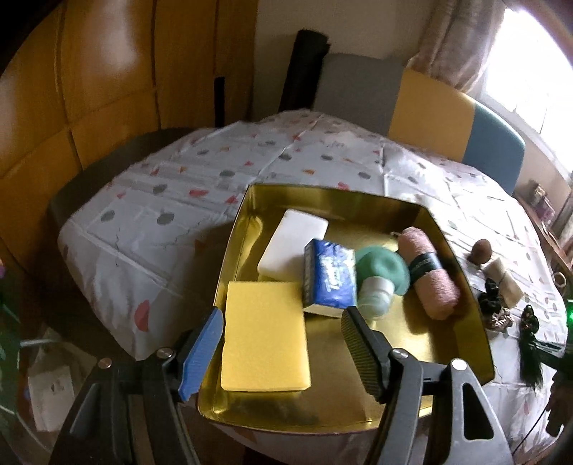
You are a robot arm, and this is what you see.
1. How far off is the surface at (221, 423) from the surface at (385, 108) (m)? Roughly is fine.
~1.09 meters
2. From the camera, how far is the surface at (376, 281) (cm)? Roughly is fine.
~21 centimeters
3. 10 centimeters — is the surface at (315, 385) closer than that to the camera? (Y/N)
N
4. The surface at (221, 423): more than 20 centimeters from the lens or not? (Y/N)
N
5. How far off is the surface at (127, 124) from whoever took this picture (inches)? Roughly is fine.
~22 inches
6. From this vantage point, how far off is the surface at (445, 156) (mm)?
~724 millimeters
